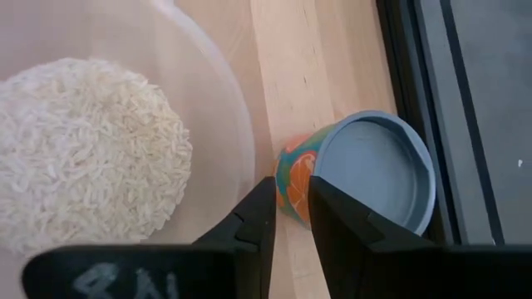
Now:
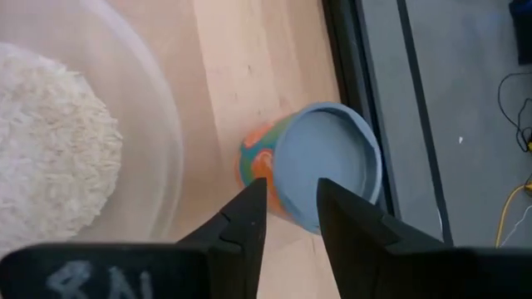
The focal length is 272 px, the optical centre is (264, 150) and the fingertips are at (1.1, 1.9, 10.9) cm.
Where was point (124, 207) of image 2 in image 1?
[190, 214]
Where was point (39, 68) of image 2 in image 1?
[125, 81]
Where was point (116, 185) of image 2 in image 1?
[184, 193]
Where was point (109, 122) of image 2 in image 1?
[181, 132]
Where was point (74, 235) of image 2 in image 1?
[144, 239]
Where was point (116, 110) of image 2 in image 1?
[188, 121]
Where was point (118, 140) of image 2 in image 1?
[188, 150]
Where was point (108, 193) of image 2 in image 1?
[177, 201]
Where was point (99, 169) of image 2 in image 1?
[170, 176]
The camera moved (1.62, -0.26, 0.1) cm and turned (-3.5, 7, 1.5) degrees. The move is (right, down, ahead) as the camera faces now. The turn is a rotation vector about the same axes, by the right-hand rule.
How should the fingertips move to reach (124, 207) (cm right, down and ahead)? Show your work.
Same point in image 1: (190, 214)
Lens distortion: small
With the camera's turn undone = (190, 214) rotated by (3.5, -7, -1.5) degrees = (156, 201)
Shift in x = 156 − 124 = 32 px
Pixels from centre = 156 − 264 = -108 px
Depth = (focal length × move right − pixels from centre × move ahead) ÷ shift = (272 × 1.62 − (-108) × 0.1) ÷ 32 = (440.64 − (-10.8)) ÷ 32 = 451.44 ÷ 32 = 14.1 cm
Right of the camera = (x − centre x) × depth ÷ focal length = (124 − 264) × 14.1 ÷ 272 = -7.3 cm
Down from the camera = (y − centre y) × depth ÷ focal length = (207 − 150) × 14.1 ÷ 272 = 3.0 cm
Offset = (right, down, depth) − fingertips = (-7.3, 3.0, 14.1) − (1.1, 1.9, 10.9) = (-8.4, 1.1, 3.2) cm
Between the fingers? no
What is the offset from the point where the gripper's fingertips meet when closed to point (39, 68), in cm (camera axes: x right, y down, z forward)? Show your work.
Same point in image 1: (125, 81)
Lens distortion: small
With the camera's turn undone = (125, 81) rotated by (3.5, -7, -1.5) degrees = (75, 61)
Shift in x = 75 − 39 = 36 px
Pixels from centre = 75 − 264 = -189 px
Depth = (focal length × move right − pixels from centre × move ahead) ÷ shift = (272 × 1.62 − (-189) × 0.1) ÷ 36 = (440.64 − (-18.9)) ÷ 36 = 459.54 ÷ 36 = 12.8 cm
Right of the camera ≈ -10.8 cm
Down from the camera ≈ -3.9 cm
Offset = (right, down, depth) − fingertips = (-10.8, -3.9, 12.8) − (1.1, 1.9, 10.9) = (-11.9, -5.8, 1.9) cm
Between the fingers? no
